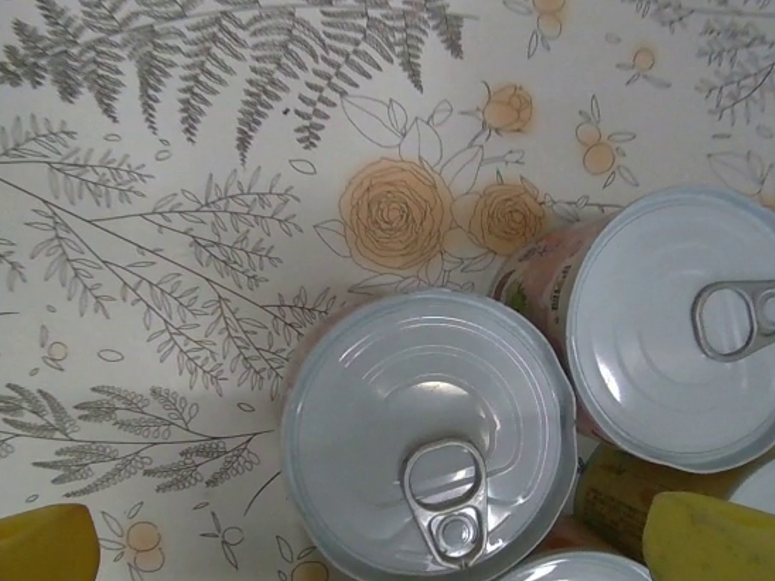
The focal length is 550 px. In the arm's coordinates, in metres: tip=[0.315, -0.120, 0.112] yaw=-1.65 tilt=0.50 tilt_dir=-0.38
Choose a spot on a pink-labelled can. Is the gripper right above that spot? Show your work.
Pink-labelled can: at (689, 345)
Where the gripper would land: (343, 472)
Gap right in the picture ≈ 0.092 m
Gap up in the picture ≈ 0.029 m
Picture right, in the arm's axes = (cos(yaw), sin(yaw)) = (cos(-1.65), sin(-1.65)) = (-0.079, -0.997)
Picture up, in the arm's axes = (-sin(yaw), cos(yaw)) = (0.997, -0.079)
Move = gap right · picture right + gap up · picture up = 0.092 · (-0.079, -0.997) + 0.029 · (0.997, -0.079) = (0.022, -0.094) m
Goal = tip + move = (0.315, -0.120) + (0.022, -0.094) = (0.337, -0.214) m
Distance to move = √(0.022² + (-0.094)²) = 0.097 m
Lined up (within 0.02 m)? 0.097 ≥ 0.02, so no
